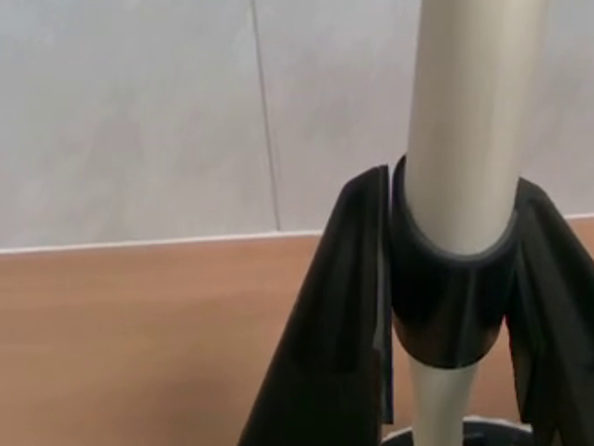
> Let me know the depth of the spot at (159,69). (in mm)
Estimated at 605 millimetres.
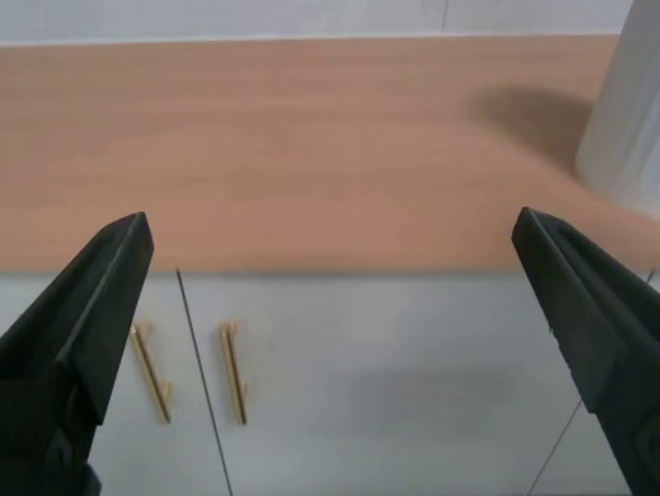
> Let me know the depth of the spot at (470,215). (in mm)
Estimated at 427 millimetres.
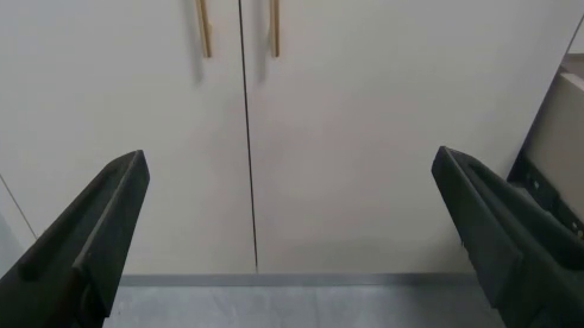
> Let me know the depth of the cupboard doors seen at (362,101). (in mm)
Estimated at 544 millimetres.
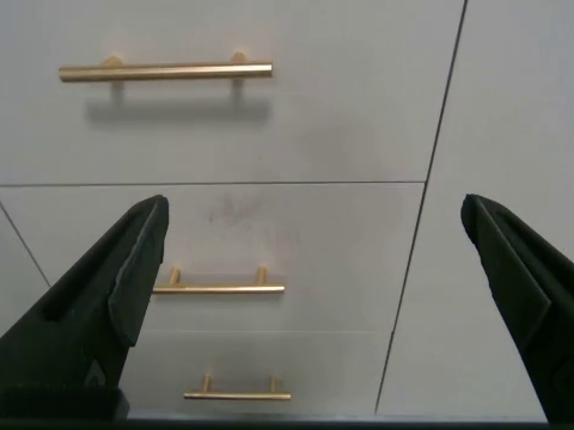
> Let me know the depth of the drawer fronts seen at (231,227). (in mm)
Estimated at 393 millimetres.
